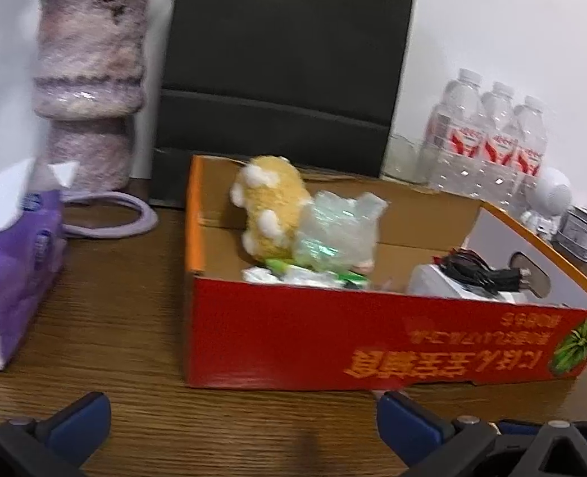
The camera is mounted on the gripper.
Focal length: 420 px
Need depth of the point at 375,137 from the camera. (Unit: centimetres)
Somewhere near 46.0 centimetres.

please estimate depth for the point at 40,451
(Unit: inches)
2.6 inches, roughly.

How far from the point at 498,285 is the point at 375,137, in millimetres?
That's roughly 238 millimetres.

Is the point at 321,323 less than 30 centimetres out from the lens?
Yes.

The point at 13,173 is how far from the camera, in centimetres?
Looks like 19.6 centimetres.

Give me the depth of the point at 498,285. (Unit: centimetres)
I'd estimate 28.0 centimetres.

